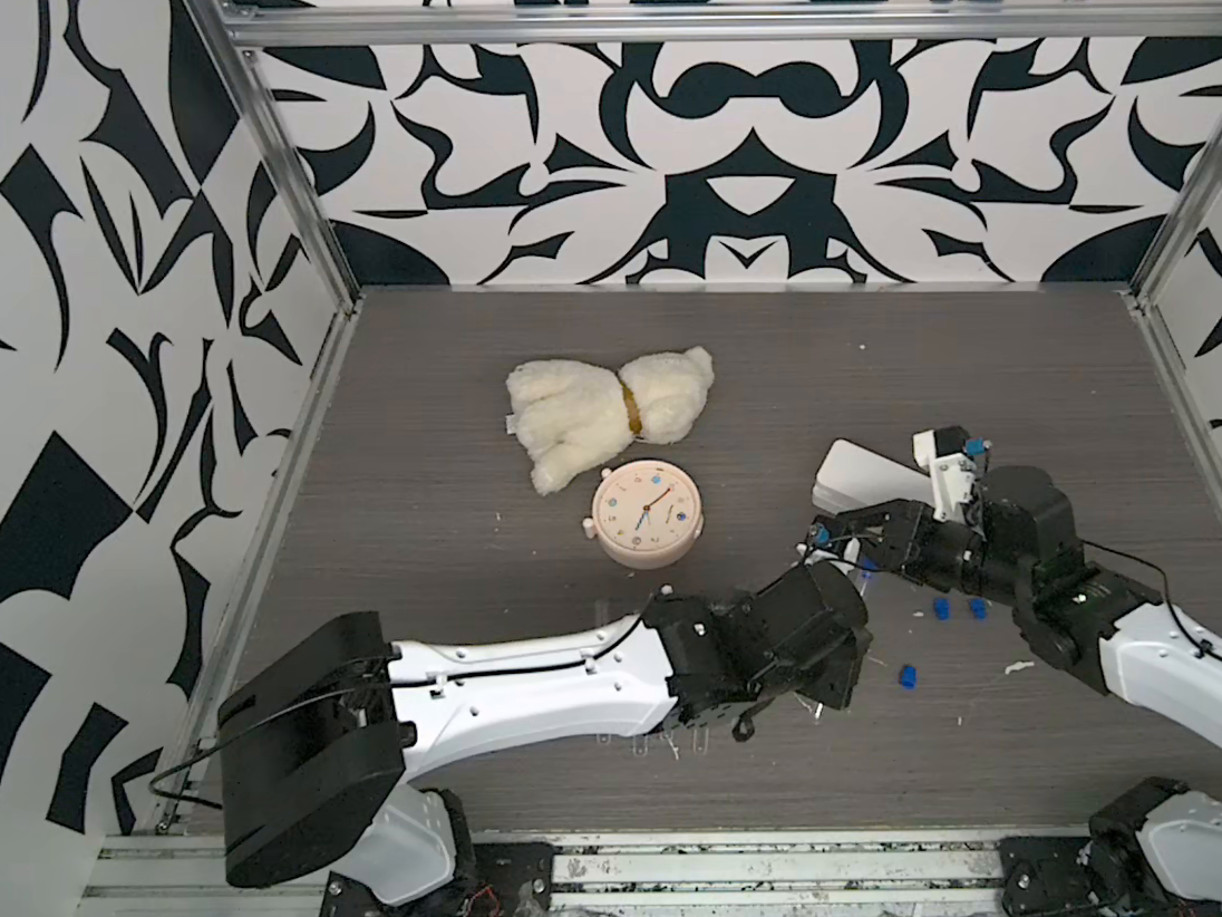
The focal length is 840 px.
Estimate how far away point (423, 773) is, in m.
0.448
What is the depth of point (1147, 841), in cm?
63.6
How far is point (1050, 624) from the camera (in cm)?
63.5
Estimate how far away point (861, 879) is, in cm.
77.0
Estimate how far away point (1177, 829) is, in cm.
62.1
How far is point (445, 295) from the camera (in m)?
1.259
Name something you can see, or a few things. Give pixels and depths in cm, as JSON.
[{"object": "pink round alarm clock", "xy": [647, 512], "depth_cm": 96.7}, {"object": "aluminium base rail", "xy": [896, 896], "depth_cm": 75.6}, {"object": "cream plush dog toy", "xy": [568, 416], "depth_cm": 96.4}]
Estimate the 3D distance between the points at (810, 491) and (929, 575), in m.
0.266
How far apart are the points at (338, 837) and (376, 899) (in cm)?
23.4
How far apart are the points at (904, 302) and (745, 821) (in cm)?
74.6
